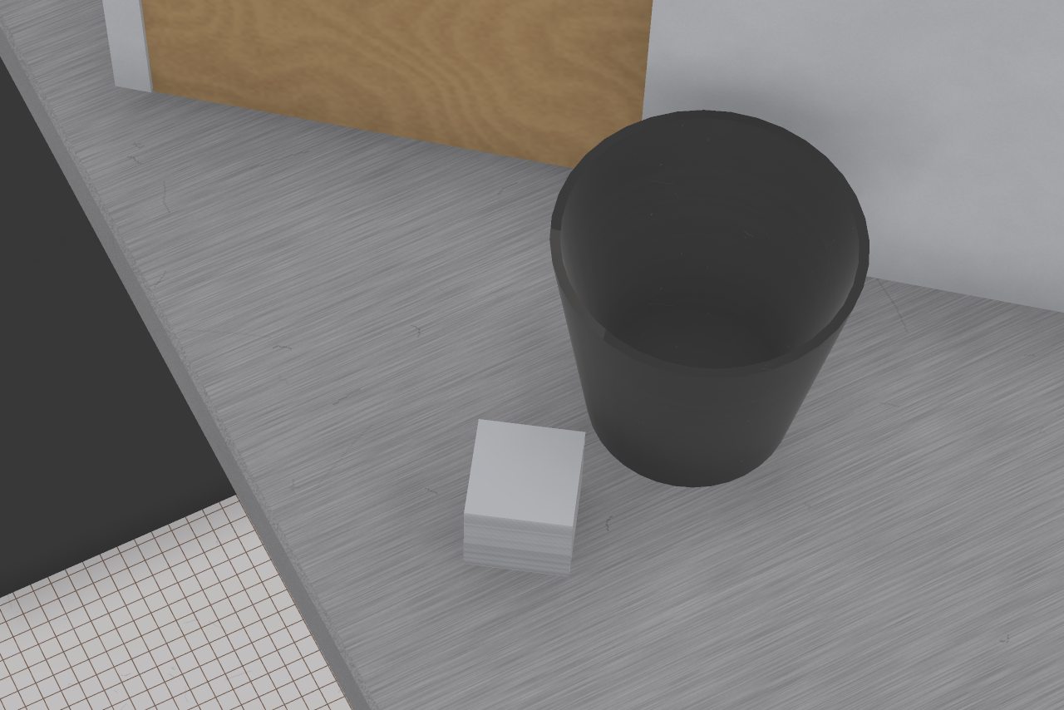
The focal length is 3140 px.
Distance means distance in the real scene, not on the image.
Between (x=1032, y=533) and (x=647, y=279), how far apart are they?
140mm

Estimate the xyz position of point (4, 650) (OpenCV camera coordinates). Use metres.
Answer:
(-0.329, 0.184, 1.959)

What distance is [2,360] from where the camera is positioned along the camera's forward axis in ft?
5.780

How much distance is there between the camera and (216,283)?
3.245ft

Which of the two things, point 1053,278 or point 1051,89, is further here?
point 1053,278

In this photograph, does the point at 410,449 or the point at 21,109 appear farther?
the point at 21,109

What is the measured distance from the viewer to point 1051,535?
3.115 feet

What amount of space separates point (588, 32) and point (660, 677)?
194 mm

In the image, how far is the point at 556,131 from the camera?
0.990 m

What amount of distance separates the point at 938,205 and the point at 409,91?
169mm

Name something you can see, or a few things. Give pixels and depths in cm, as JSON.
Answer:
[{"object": "cup", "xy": [703, 288], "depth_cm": 97.5}]

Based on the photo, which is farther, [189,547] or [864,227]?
[189,547]

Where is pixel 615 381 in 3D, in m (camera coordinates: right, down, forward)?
(0.024, 0.007, 0.900)

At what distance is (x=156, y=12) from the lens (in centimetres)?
97.9

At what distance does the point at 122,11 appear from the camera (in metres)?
0.979

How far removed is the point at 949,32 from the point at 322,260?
0.731 feet

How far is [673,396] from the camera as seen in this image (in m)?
0.889

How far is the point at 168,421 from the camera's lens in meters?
1.905
